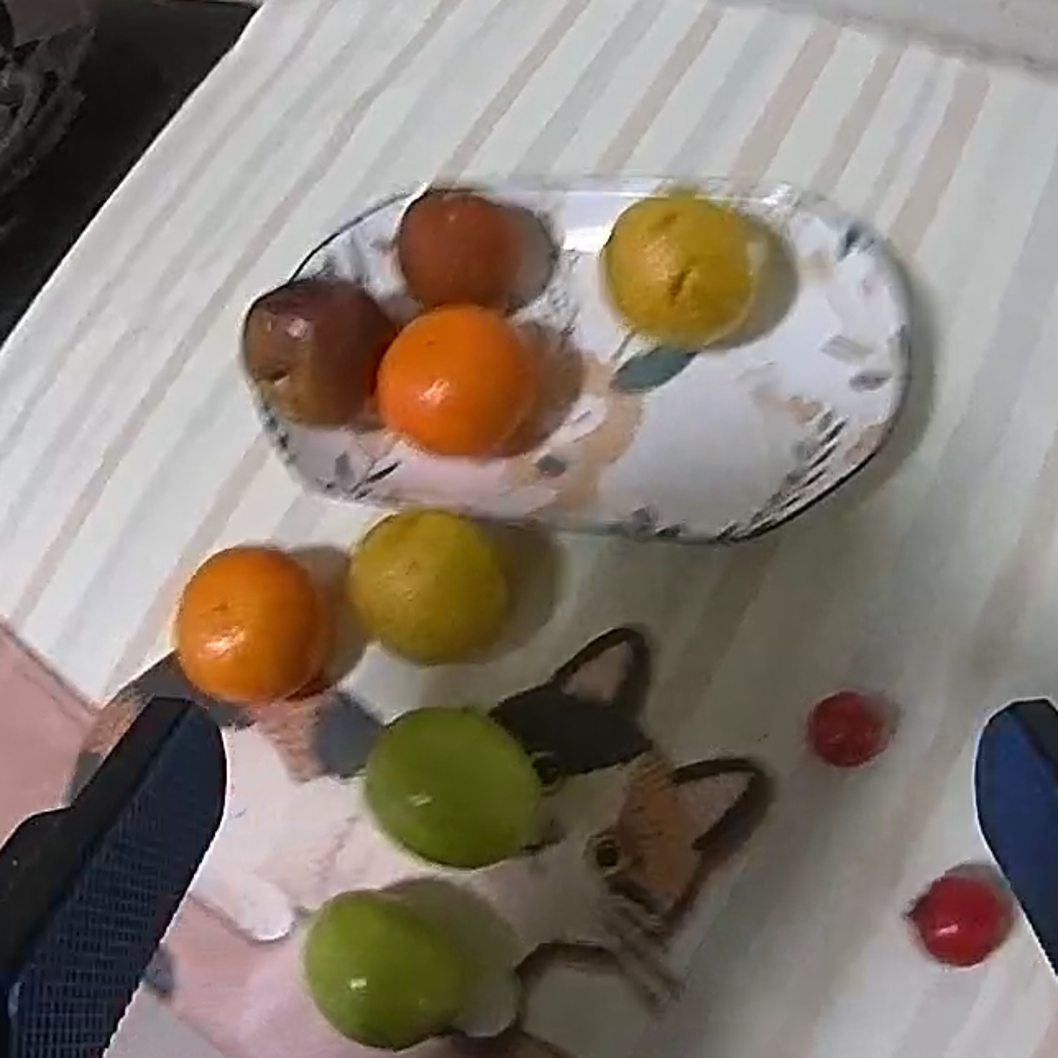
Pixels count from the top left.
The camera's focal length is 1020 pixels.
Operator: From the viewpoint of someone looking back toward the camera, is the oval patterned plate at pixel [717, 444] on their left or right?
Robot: left
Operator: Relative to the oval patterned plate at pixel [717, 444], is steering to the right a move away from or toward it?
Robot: toward
